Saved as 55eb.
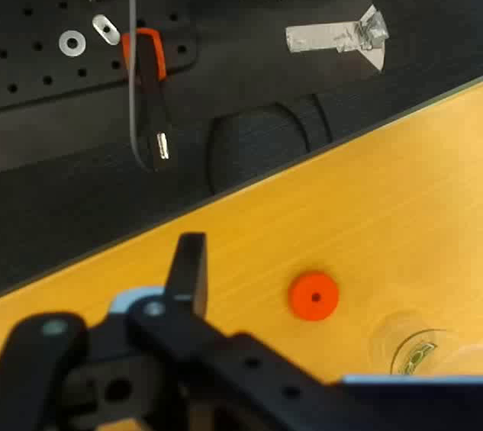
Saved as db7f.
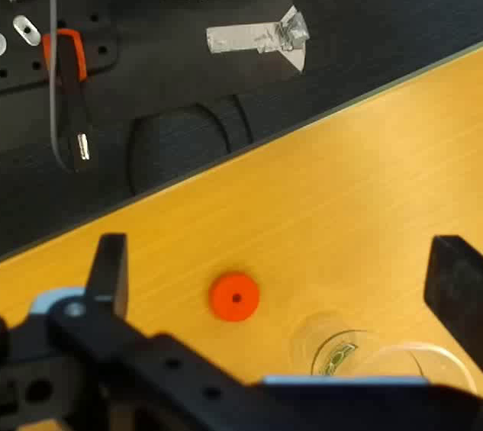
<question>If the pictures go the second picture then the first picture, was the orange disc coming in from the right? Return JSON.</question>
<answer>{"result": "no"}</answer>
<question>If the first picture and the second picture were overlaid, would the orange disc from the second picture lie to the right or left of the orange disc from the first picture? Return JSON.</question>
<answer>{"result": "left"}</answer>
